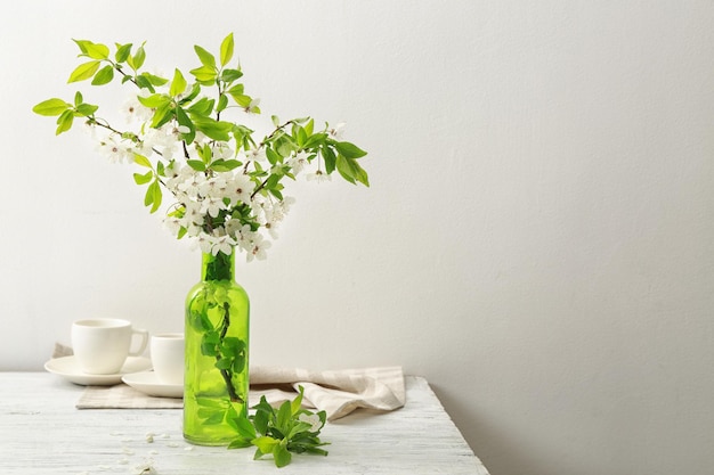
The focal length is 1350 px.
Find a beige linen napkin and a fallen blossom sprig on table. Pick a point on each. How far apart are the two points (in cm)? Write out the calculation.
Beige linen napkin: pixel (280, 388), depth ≈ 192.8 cm
Fallen blossom sprig on table: pixel (281, 431), depth ≈ 160.9 cm
Gap across the image ≈ 2.4 cm
Depth gap = 192.8 - 160.9 = 31.9 cm
Straight-line distance = sqrt(gap across the image^2 + depth gap^2) = sqrt(2.4^2 + 31.9^2) = 32.0 cm
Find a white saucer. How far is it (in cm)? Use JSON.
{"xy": [95, 379], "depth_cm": 187.0}
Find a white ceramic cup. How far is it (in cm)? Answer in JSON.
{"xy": [105, 344], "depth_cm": 186.2}
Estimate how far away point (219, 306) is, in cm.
162.8
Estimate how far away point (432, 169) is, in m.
2.01
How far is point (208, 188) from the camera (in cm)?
155.6
